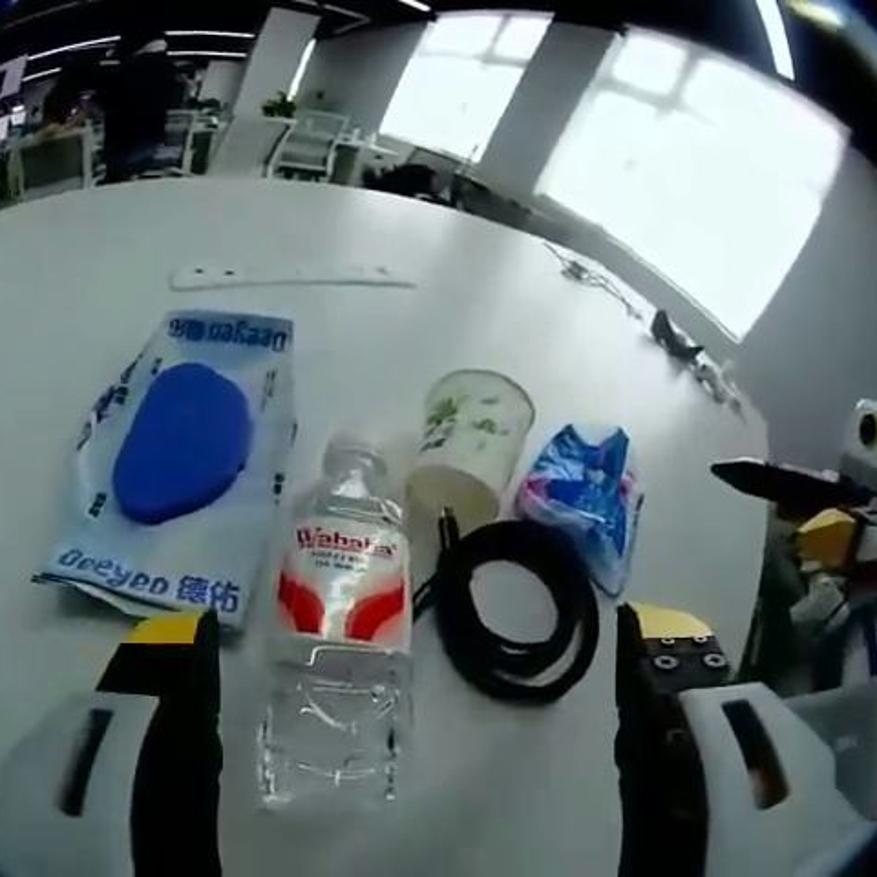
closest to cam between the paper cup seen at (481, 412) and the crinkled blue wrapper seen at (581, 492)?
the paper cup

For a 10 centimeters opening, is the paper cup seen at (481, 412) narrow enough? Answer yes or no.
yes

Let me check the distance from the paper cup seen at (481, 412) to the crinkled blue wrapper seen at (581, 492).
roughly 0.115 meters

